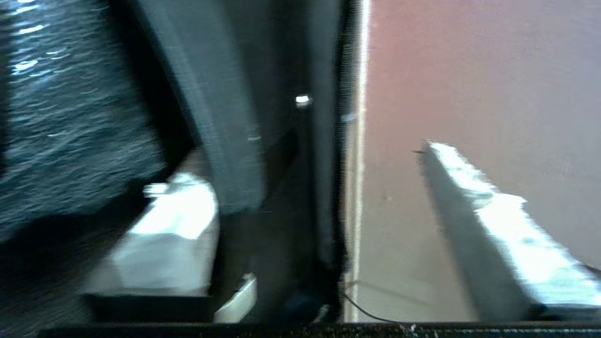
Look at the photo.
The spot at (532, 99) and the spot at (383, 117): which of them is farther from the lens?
spot at (383, 117)
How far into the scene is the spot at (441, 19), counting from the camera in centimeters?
29.8
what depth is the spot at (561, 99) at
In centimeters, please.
26.7
